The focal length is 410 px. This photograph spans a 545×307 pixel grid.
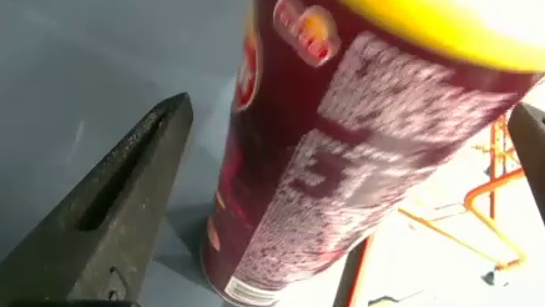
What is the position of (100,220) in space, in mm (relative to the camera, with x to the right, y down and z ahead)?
(-35, 14, 88)

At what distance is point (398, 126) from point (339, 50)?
0.022 m

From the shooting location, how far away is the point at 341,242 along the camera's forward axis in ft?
0.456

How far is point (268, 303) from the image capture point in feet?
0.700

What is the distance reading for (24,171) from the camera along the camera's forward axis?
0.774 ft

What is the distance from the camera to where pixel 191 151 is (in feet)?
0.851

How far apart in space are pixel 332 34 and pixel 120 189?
2.23 inches

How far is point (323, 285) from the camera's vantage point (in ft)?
0.771

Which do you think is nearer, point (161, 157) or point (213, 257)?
point (161, 157)

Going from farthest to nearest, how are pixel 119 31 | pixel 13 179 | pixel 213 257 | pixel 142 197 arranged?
pixel 119 31
pixel 13 179
pixel 213 257
pixel 142 197

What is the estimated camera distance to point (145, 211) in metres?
0.095

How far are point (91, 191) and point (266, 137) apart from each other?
4.3 centimetres

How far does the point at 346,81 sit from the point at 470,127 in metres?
0.030

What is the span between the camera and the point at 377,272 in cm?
25.8

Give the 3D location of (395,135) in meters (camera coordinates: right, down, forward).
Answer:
(0.027, -0.004, 0.088)

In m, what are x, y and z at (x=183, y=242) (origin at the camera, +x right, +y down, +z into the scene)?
(-0.048, 0.049, 0.234)

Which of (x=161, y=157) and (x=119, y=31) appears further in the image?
(x=119, y=31)

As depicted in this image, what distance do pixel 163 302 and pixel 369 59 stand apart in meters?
0.186

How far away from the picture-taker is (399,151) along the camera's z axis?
0.093m

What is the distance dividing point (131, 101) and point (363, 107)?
8.52 inches

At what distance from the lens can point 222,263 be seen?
189mm

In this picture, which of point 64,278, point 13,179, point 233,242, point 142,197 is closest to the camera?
point 64,278

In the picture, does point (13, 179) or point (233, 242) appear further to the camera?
point (13, 179)
